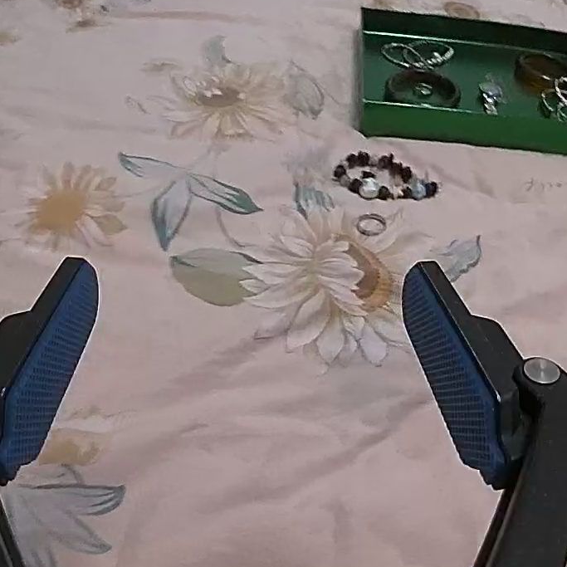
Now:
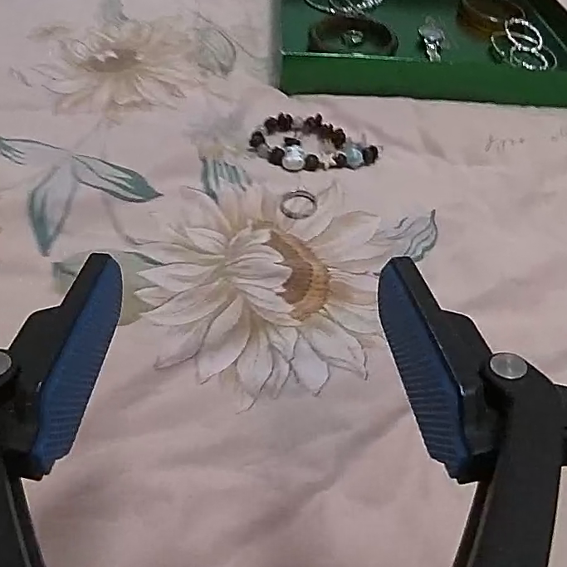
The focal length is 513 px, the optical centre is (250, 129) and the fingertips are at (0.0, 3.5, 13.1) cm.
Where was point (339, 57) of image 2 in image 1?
[410, 107]
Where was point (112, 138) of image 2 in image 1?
[221, 161]
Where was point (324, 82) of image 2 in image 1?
[396, 127]
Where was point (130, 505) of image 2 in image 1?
[226, 441]
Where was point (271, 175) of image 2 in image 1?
[350, 200]
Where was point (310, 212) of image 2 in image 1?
[380, 231]
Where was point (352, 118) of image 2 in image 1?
[418, 158]
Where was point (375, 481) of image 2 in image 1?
[418, 439]
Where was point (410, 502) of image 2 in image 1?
[444, 460]
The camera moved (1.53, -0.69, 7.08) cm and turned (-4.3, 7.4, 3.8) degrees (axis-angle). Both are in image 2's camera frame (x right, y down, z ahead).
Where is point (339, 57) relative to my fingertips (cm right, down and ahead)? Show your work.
In image 1: (410, 107)
Lens distortion: small
With the camera's turn undone = (410, 107) rotated by (4.3, -7.4, -3.8) degrees = (338, 61)
Shift in y = 61 - 57 = 4 px, too small to triangulate
Depth by eye ≈ 35.3 cm
Right of the camera = (x - centre x) * depth / focal length = (339 - 250) * 35.3 / 513 = 6.1 cm
Down from the camera = (y - centre y) * depth / focal length = (57 - 129) * 35.3 / 513 = -5.0 cm
From the fingertips = (right, down, depth) - fingertips = (6.1, -5.0, 35.3) - (0.0, 3.5, 13.1) = (6.1, -8.5, 22.2) cm
Would closing now pinch that exact spot? no
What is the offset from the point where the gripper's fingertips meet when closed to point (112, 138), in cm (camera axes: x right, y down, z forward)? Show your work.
In image 1: (221, 161)
Lens distortion: too large to triangulate
Depth by eye ≈ 31.7 cm
Right of the camera ≈ -8.7 cm
Down from the camera ≈ 0.6 cm
From the fingertips = (right, down, depth) - fingertips = (-8.7, 0.6, 31.7) - (0.0, 3.5, 13.1) = (-8.7, -2.9, 18.6) cm
Would closing now pinch that exact spot? no
